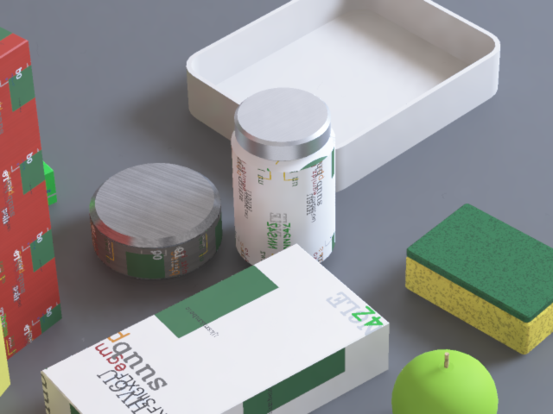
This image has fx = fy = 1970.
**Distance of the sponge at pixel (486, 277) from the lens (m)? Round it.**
1.2 metres.

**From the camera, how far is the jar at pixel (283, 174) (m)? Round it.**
1.2 metres.

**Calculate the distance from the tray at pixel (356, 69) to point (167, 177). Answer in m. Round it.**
0.2 metres.

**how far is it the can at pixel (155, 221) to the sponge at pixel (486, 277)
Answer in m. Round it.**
0.2 metres.

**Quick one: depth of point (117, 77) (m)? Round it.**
1.4 metres.

